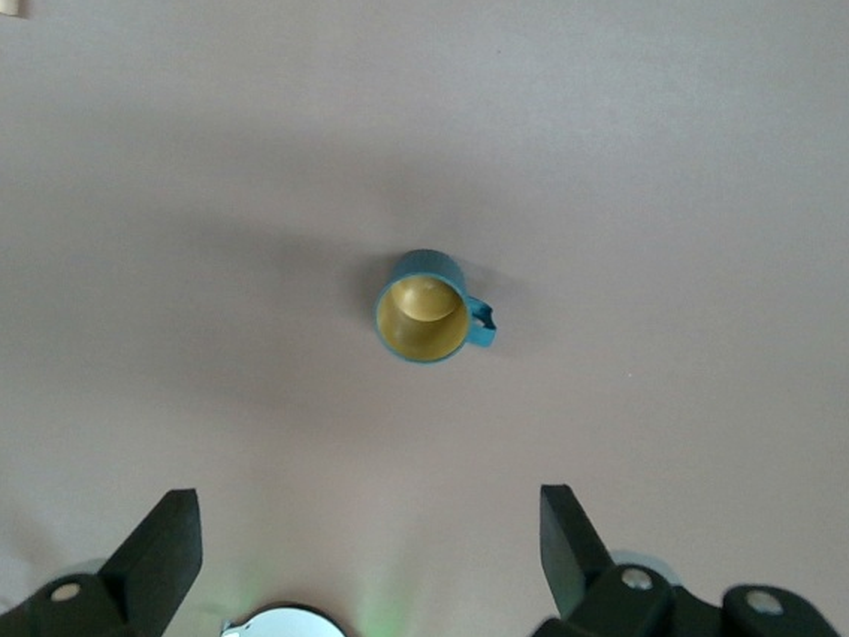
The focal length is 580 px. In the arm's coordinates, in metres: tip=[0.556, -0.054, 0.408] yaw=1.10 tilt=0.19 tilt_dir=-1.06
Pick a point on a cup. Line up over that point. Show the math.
Cup: pixel (426, 313)
Going straight down, the gripper lands at: (438, 233)
Offset right in the image ≈ -0.011 m
Offset up in the image ≈ -0.077 m
Image right, in the arm's axes = (cos(yaw), sin(yaw)) = (cos(1.10), sin(1.10)) = (0.454, 0.891)
Image up, in the arm's axes = (-sin(yaw), cos(yaw)) = (-0.891, 0.454)
Move = offset right * image right + offset up * image up = -0.011 * (0.454, 0.891) + (-0.077) * (-0.891, 0.454) = (0.064, -0.045) m
New position = tip + move = (0.556, -0.054) + (0.064, -0.045) = (0.620, -0.099) m
Length of the move = sqrt(0.064^2 + (-0.045)^2) = 0.078 m
Lined up to begin with (within 0.02 m)? 0.078 >= 0.02, so no
